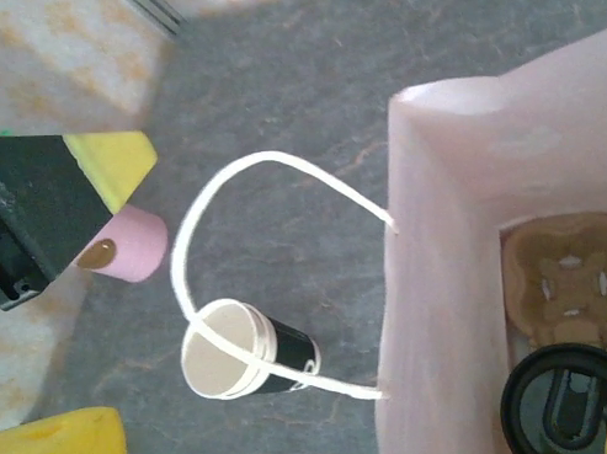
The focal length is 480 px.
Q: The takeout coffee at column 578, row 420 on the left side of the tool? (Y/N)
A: N
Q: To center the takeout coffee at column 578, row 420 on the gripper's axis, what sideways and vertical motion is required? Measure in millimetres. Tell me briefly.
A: Go 125 millimetres to the right and 141 millimetres down.
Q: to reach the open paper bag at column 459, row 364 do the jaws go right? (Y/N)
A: Y
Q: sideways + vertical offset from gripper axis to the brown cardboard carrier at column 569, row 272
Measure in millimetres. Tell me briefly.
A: You'd move 181 millimetres to the right and 131 millimetres down.
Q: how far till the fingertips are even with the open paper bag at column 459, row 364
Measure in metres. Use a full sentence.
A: Depth-wise, along the approach, the open paper bag at column 459, row 364 lies in front of the fingers by 0.17 metres.
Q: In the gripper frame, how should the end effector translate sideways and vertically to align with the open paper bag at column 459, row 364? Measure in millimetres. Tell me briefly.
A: Go 58 millimetres to the right and 121 millimetres down.
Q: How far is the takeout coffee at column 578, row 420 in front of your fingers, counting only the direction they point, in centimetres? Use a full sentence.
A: The takeout coffee at column 578, row 420 lies ahead of the gripper tips, along the gripper axis, by 14 centimetres.
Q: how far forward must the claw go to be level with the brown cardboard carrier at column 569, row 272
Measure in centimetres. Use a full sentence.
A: Along the gripper's pointing direction, the brown cardboard carrier at column 569, row 272 lies ahead of the fingertips by 30 centimetres.
